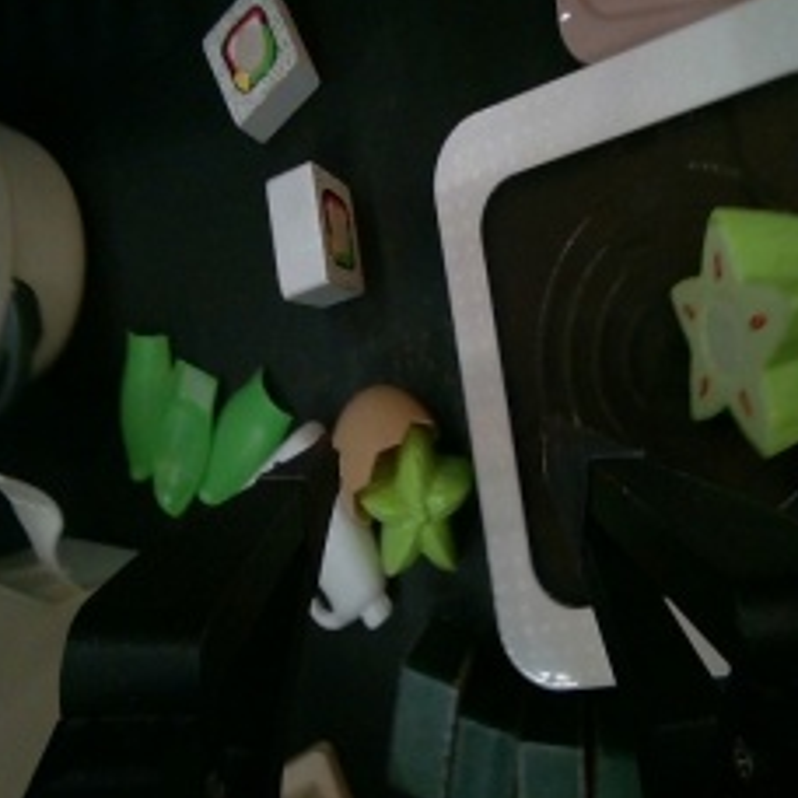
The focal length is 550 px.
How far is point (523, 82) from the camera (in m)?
0.22
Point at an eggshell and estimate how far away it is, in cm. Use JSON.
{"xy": [372, 421], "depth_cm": 20.7}
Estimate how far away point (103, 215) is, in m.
0.28
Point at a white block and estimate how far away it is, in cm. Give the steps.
Location: (260, 68)
Edge pixels: (218, 80), (299, 39)
Apparent size = √((299 - 218)² + (80 - 39)²) = 91 px
Physical size ≈ 3.8 cm
Distance = focal length · physical size / apparent size = 550 · 3.8 / 91 = 23.0 cm
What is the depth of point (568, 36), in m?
0.20
